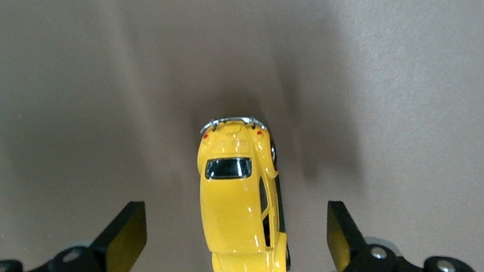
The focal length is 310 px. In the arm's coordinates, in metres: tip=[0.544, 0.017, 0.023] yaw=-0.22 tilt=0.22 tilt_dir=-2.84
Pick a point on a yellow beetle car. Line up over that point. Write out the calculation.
Yellow beetle car: at (238, 211)
Spot straight below the gripper: (237, 206)
Offset right in the picture ≈ 0.001 m
Offset up in the picture ≈ -0.003 m
Picture right, in the arm's axes = (cos(yaw), sin(yaw)) = (cos(-0.22), sin(-0.22)) = (0.976, -0.218)
Picture up, in the arm's axes = (-sin(yaw), cos(yaw)) = (0.218, 0.976)
Move = offset right × picture right + offset up × picture up = 0.001 × (0.976, -0.218) + (-0.003) × (0.218, 0.976) = (0.000, -0.003) m
Target = tip + move = (0.544, 0.017) + (0.000, -0.003) = (0.544, 0.014) m
Length of the move = √(0.000² + (-0.003)²) = 0.003 m
Already lined up (within 0.02 m)? 0.003 < 0.02, so yes
